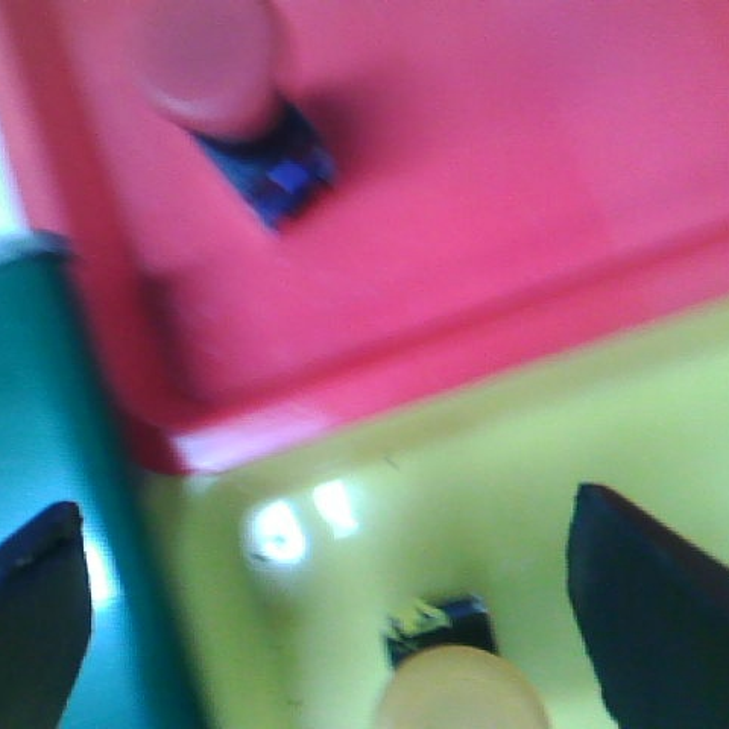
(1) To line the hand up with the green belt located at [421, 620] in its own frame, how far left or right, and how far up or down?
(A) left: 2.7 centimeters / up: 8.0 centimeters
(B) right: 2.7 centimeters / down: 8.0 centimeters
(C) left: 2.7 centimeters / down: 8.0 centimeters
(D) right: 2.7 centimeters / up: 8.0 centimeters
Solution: (B) right: 2.7 centimeters / down: 8.0 centimeters
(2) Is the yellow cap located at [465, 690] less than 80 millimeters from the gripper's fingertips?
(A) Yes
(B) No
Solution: (A) Yes
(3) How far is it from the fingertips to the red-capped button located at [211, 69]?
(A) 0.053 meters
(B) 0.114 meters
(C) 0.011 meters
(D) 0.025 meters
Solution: (B) 0.114 meters
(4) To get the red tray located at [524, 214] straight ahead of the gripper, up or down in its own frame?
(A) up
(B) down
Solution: (A) up
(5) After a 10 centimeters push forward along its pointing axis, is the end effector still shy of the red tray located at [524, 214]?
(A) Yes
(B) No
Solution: (A) Yes
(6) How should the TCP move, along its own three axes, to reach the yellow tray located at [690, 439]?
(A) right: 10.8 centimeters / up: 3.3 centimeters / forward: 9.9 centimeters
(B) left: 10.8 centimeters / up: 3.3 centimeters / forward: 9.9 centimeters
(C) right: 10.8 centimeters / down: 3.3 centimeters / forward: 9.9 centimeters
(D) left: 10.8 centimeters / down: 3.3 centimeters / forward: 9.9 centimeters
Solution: (C) right: 10.8 centimeters / down: 3.3 centimeters / forward: 9.9 centimeters
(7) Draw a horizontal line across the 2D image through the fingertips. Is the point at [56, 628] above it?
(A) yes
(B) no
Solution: (B) no
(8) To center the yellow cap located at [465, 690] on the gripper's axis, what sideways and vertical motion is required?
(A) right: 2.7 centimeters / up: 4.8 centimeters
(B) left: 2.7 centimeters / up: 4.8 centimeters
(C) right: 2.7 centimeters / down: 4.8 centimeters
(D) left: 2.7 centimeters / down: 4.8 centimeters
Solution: (C) right: 2.7 centimeters / down: 4.8 centimeters
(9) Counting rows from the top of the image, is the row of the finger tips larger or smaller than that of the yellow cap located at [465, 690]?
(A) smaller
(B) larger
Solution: (A) smaller
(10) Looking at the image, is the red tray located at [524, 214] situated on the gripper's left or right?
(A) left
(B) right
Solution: (B) right
